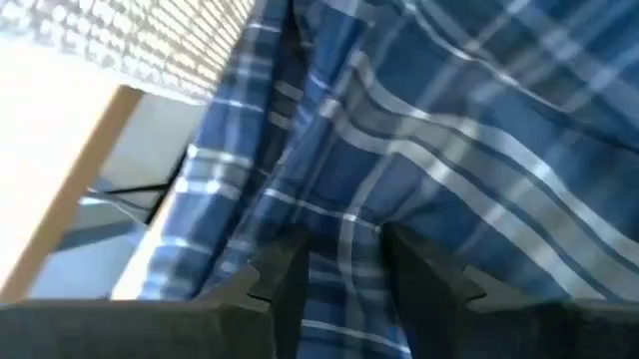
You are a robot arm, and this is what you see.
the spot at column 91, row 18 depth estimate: 3.2 inches.
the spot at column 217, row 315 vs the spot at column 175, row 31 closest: The spot at column 217, row 315.
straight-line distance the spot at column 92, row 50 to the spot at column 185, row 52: 1.6 inches.
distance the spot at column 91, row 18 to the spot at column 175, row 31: 1.4 inches.
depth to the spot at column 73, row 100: 7.9 inches.
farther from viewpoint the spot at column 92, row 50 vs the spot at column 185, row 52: The spot at column 185, row 52.
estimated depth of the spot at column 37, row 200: 8.0 inches.
